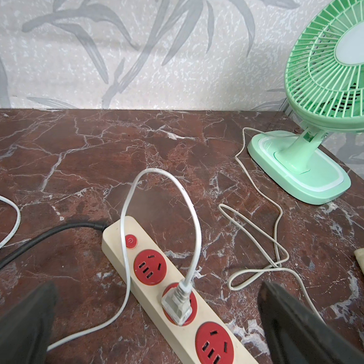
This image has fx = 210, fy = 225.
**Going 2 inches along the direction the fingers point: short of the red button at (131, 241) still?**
yes

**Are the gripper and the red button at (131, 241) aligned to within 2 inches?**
no

